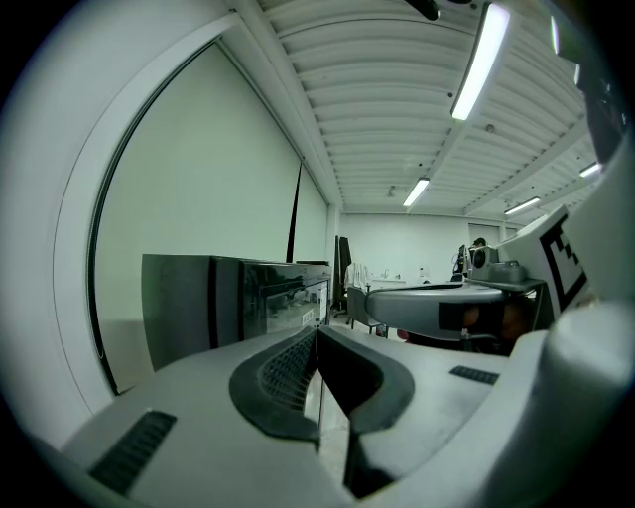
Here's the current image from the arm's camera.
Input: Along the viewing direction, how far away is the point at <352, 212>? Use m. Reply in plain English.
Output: The depth is 4.32 m.
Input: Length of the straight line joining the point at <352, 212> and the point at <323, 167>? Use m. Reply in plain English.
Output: Approximately 2.21 m.
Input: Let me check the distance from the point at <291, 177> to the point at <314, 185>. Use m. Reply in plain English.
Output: Estimated: 0.89 m.
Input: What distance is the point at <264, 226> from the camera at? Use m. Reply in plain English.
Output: Roughly 1.35 m from the viewpoint.
